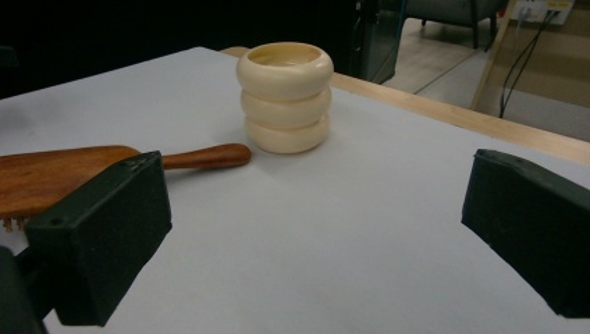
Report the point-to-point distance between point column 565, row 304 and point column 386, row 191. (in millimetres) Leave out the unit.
232
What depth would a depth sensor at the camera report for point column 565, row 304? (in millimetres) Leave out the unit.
64
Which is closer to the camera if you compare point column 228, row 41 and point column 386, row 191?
point column 386, row 191
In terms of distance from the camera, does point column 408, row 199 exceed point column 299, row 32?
No
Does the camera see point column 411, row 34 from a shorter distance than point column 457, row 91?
No
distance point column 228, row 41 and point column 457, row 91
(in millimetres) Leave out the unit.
1768
